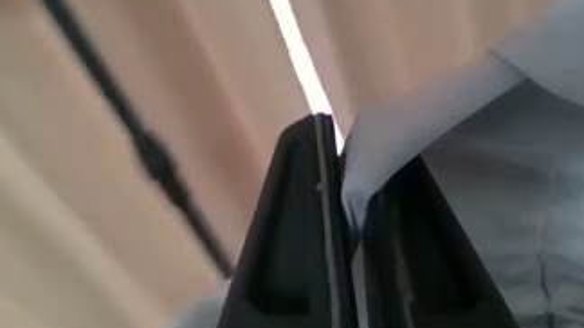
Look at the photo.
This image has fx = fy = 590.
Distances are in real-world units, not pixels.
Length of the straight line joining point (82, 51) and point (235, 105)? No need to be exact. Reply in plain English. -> They're about 0.35 metres apart.
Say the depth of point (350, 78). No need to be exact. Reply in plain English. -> 0.75 metres from the camera.
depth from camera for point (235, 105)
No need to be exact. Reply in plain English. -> Estimated at 0.84 metres.
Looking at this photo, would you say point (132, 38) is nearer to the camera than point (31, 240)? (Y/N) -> Y
